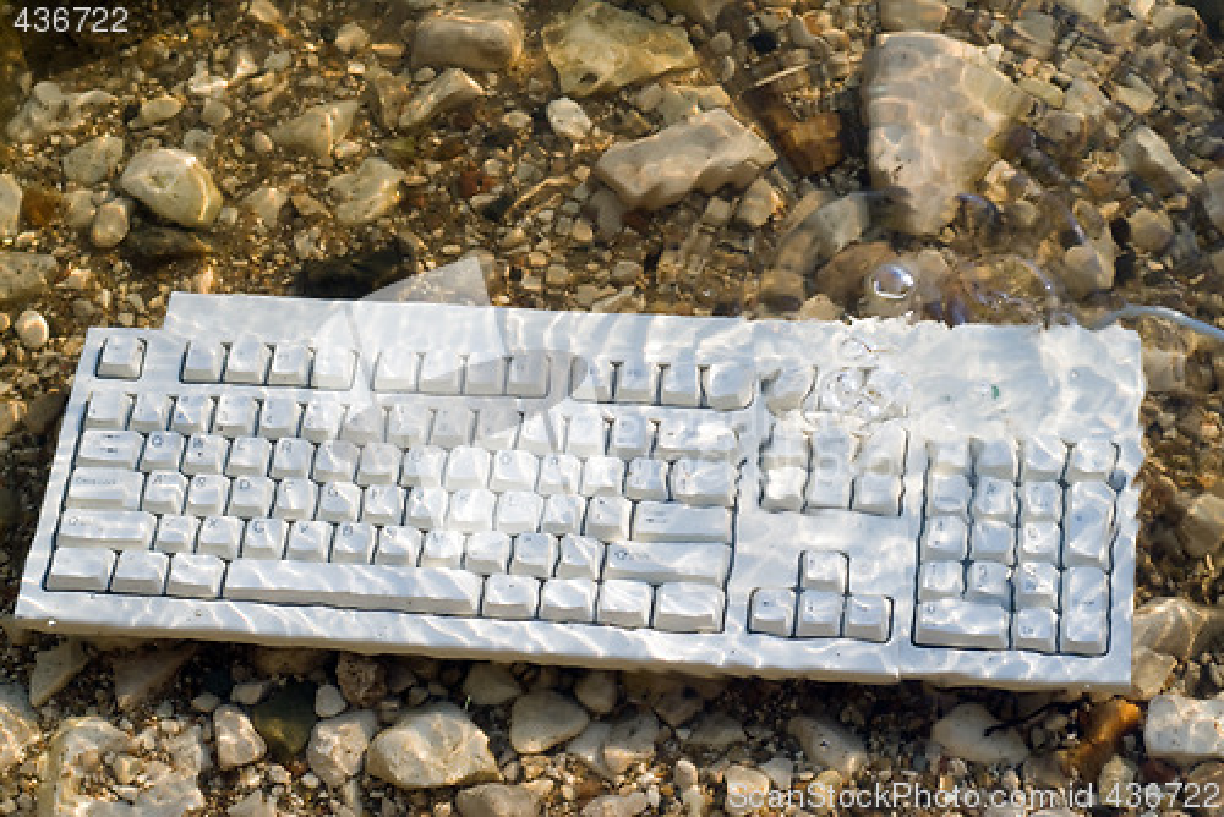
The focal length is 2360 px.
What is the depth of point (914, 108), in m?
1.140
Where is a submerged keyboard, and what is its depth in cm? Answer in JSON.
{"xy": [605, 490], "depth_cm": 99.8}
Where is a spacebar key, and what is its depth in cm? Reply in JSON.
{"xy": [356, 585], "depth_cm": 98.9}
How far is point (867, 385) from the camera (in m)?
1.014
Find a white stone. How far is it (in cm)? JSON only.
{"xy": [933, 123], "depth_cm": 113.8}
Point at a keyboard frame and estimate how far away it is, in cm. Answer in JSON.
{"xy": [750, 519], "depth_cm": 99.2}
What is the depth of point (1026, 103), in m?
1.151
